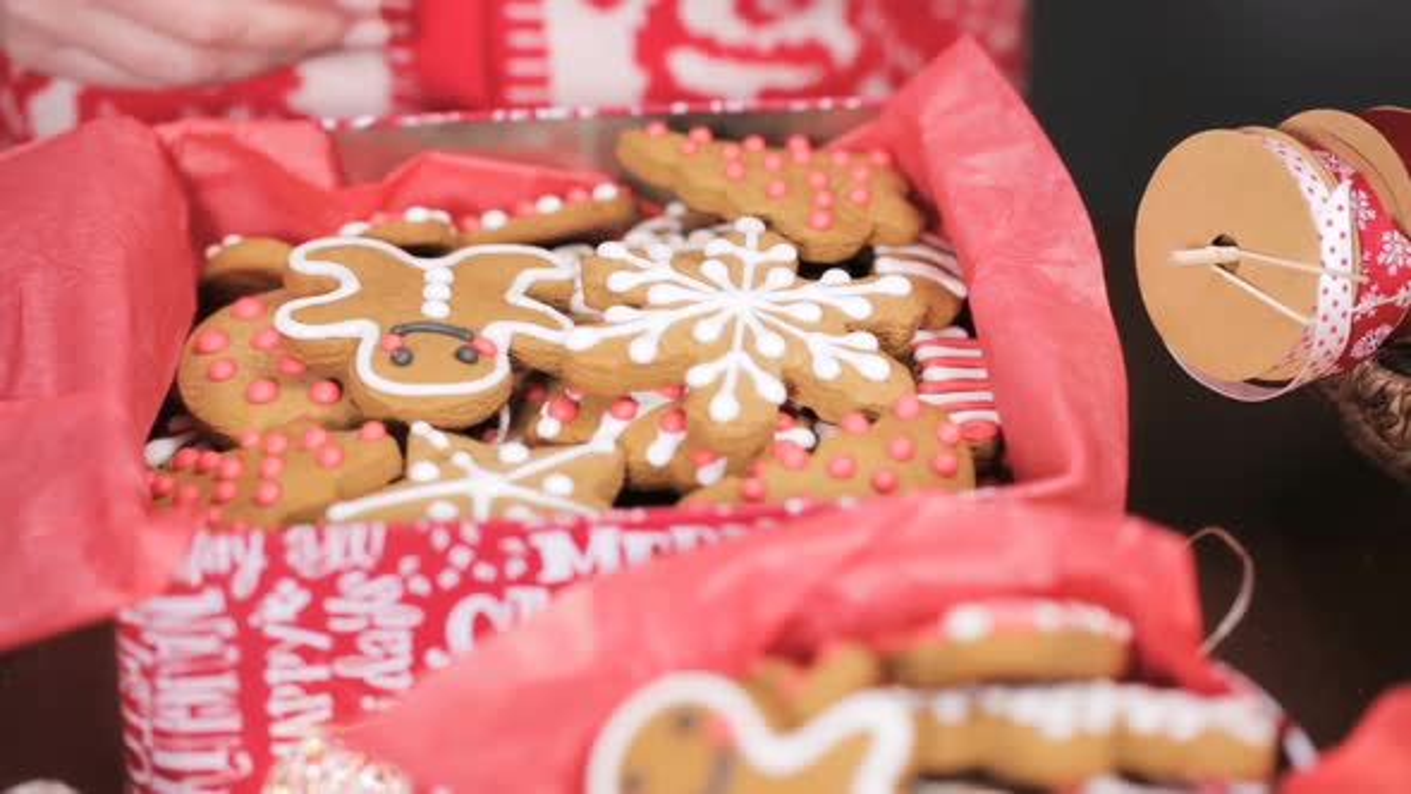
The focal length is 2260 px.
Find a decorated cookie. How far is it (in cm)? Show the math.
Position in the image: (742, 333)
Edge pixels: (575, 328), (905, 347)
Size in the image = √((905 − 575)² + (347 − 328)²) = 331 px
Real size ≈ 8.5 cm
Distance = focal length × real size ÷ size in the image = 2260 × 8.5 ÷ 331 = 58.0 cm
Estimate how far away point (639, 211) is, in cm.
67.6
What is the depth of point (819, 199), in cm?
63.8
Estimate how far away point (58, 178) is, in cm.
61.2
